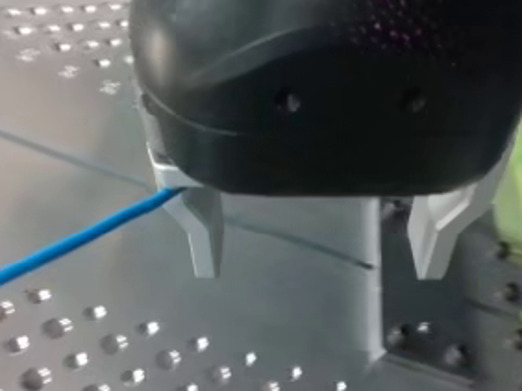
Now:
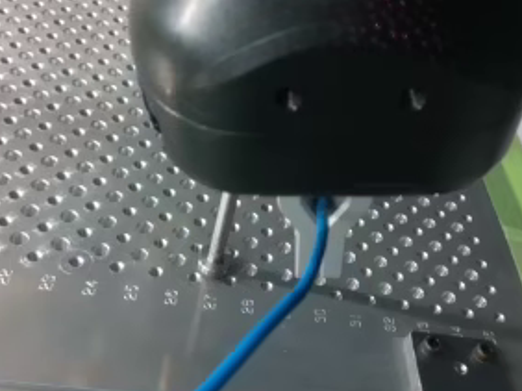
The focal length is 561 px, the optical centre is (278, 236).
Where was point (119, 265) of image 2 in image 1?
[104, 64]
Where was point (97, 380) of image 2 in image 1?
[63, 145]
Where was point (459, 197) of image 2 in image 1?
hidden
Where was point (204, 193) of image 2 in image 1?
hidden
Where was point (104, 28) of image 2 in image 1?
out of view
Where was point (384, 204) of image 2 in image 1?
hidden
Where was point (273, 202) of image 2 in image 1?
hidden
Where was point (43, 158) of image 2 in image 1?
out of view
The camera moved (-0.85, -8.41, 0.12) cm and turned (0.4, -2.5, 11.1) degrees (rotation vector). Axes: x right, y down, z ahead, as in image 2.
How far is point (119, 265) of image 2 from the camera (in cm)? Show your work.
Same point in image 1: (104, 64)
Lens distortion: small
Corrected for the turn = (104, 64) rotated by (-0.4, 2.5, -11.1) degrees = (102, 104)
Parallax in y = 104 - 265 = -161 px
Pixels from centre = 104 - 236 = -132 px
Depth = (focal length * move down - pixels from centre * move ahead) / parallax = (561 * (-8.41) - (-132) * 0.12) / (-161) = (-4718.01 - (-15.84)) / (-161) = -4702.17 / (-161) = 29.2 cm
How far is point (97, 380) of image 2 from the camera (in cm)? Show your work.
Same point in image 1: (63, 145)
Lens distortion: small
Corrected for the turn = (63, 145) rotated by (-0.4, 2.5, -11.1) degrees = (78, 190)
Parallax in y = 190 - 380 = -190 px
Pixels from centre = 190 - 236 = -46 px
Depth = (focal length * move down - pixels from centre * move ahead) / parallax = (561 * (-8.41) - (-46) * 0.12) / (-190) = (-4718.01 - (-5.52)) / (-190) = -4712.49 / (-190) = 24.8 cm
